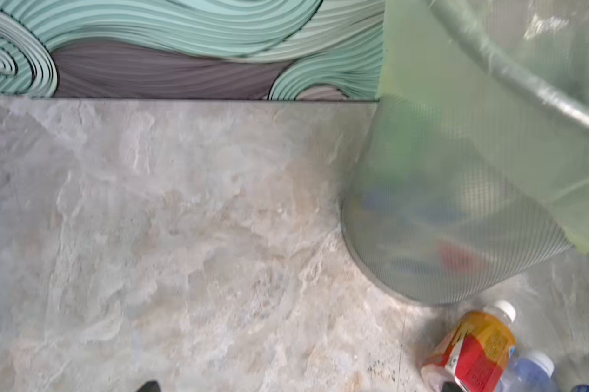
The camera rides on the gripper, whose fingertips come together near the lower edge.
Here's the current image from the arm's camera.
For the fingertips to be even with the bottle at (469,359), the arm must advance 15 cm.
To line the gripper up with the bottle at (469,359), it needs to move 17 cm to the right.
